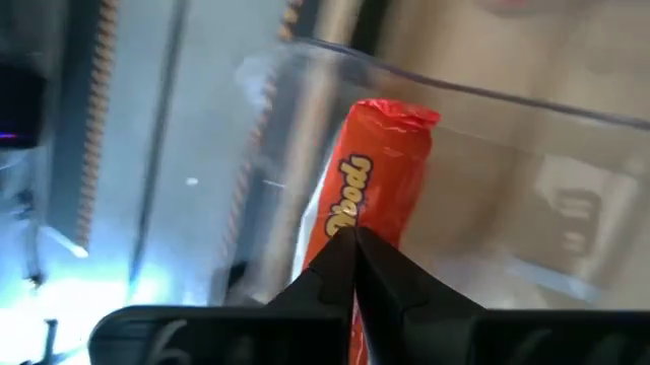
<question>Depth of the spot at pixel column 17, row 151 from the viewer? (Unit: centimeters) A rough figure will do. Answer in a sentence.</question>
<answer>The spot at pixel column 17, row 151 is at a depth of 223 cm.</answer>
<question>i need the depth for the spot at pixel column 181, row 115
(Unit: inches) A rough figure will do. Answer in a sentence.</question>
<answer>The spot at pixel column 181, row 115 has a depth from the camera of 58 in.</answer>
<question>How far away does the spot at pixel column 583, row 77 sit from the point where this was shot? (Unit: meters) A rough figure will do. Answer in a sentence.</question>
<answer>The spot at pixel column 583, row 77 is at a depth of 0.15 m.</answer>
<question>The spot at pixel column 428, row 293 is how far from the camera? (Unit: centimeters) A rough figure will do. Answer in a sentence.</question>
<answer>Measured from the camera, the spot at pixel column 428, row 293 is 6 cm away.</answer>
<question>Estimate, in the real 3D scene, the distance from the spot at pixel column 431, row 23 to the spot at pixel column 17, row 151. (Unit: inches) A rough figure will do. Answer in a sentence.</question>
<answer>Measured in 3D, the distance from the spot at pixel column 431, row 23 to the spot at pixel column 17, row 151 is 118 in.</answer>
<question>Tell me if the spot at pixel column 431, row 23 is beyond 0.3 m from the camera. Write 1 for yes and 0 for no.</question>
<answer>0</answer>
